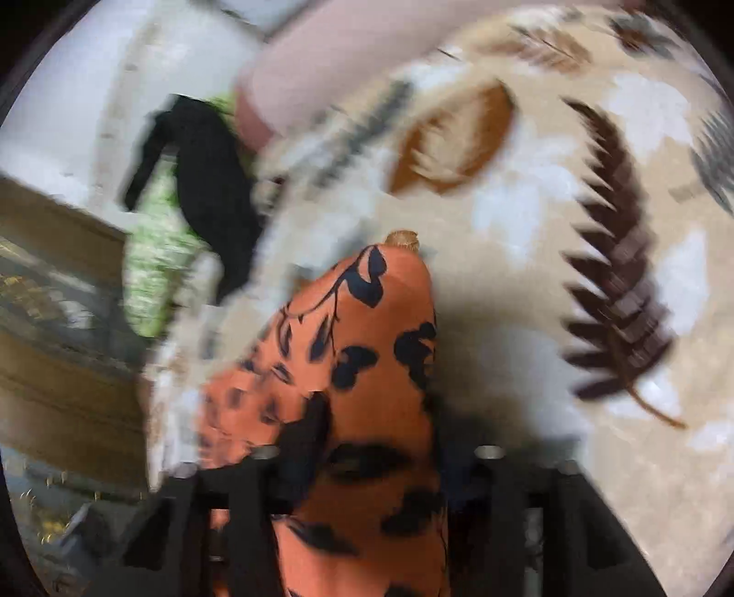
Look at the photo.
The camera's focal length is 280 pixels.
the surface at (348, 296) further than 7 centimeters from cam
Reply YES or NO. YES
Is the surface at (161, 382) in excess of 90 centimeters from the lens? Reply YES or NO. NO
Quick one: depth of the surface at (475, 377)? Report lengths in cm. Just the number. 13.7
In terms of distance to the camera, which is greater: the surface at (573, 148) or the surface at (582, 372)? surface at (573, 148)
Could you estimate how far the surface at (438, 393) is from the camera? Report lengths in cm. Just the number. 14.7
